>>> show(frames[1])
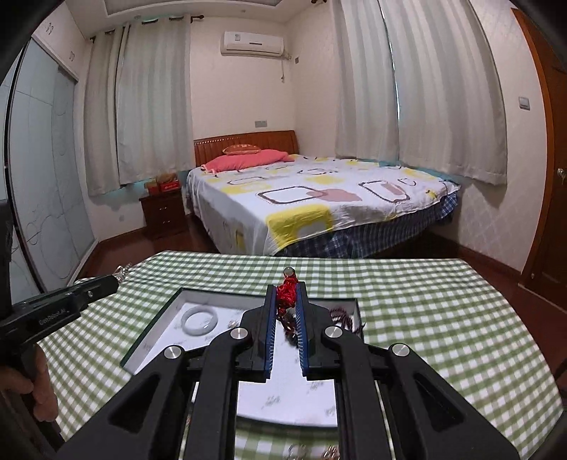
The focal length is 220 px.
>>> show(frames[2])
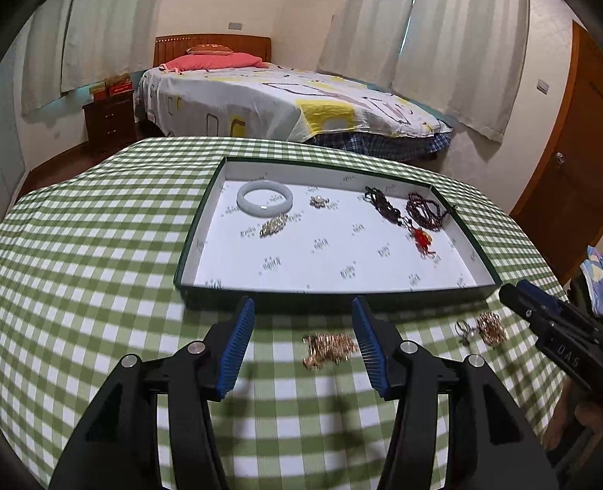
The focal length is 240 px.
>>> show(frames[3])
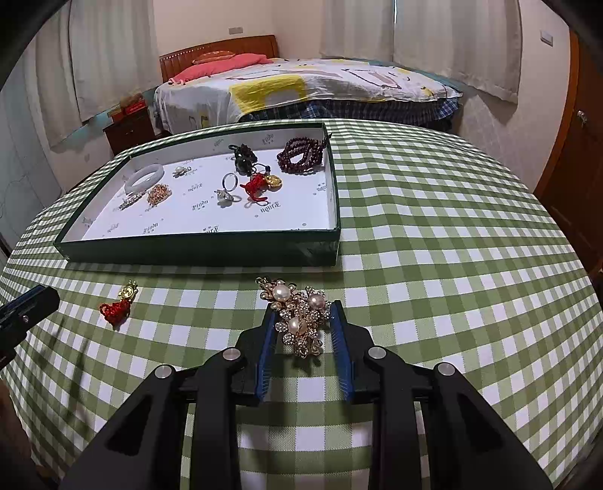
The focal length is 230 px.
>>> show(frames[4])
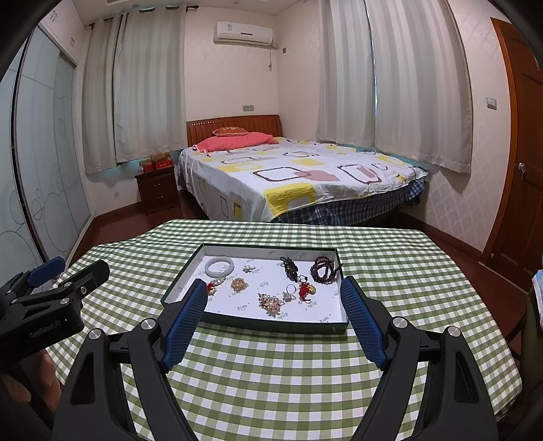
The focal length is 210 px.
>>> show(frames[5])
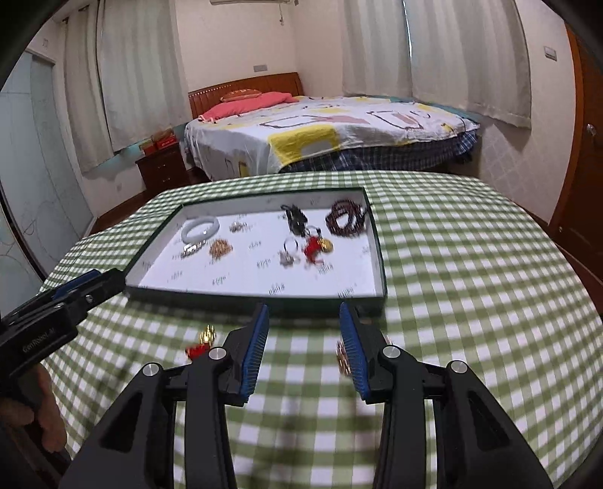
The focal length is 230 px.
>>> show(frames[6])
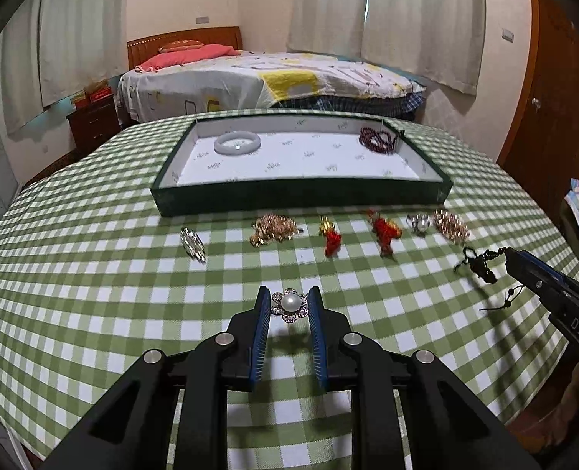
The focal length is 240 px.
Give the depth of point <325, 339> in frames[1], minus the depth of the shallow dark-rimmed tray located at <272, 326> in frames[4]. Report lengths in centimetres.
-24 cm

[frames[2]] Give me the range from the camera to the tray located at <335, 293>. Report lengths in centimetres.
16 cm

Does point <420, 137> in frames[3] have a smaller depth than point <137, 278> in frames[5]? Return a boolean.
false

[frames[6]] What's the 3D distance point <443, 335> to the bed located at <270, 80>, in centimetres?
65 cm

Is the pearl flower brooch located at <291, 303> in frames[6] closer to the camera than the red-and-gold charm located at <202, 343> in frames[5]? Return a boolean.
true

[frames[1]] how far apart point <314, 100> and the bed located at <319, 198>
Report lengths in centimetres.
221 cm

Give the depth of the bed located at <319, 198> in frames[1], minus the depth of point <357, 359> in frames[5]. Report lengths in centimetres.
70 cm

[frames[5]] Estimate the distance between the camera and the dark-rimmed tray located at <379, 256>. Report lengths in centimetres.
22 cm

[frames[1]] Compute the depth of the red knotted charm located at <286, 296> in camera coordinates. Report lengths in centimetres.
12 cm

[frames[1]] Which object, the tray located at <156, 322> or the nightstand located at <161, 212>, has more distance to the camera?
the nightstand

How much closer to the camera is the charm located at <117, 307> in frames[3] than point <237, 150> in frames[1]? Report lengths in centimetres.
207 cm

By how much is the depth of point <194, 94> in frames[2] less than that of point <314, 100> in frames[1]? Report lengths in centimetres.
154 cm

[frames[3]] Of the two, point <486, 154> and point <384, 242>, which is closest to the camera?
point <384, 242>

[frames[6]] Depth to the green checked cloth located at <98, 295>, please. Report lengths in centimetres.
15 cm

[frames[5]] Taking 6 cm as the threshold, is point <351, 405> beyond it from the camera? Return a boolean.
true

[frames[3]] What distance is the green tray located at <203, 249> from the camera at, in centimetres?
15 cm

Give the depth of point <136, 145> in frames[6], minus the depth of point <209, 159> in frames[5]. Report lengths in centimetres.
-90 cm

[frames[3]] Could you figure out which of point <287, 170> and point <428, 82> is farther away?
point <428, 82>

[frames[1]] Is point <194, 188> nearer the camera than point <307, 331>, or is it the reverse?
point <307, 331>

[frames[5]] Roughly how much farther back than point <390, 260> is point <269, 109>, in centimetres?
140 cm

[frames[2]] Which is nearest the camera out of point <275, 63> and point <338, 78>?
point <338, 78>

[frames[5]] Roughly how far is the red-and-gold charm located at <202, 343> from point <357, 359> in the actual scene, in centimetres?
18 cm

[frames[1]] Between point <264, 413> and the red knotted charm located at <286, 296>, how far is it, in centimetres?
19 cm

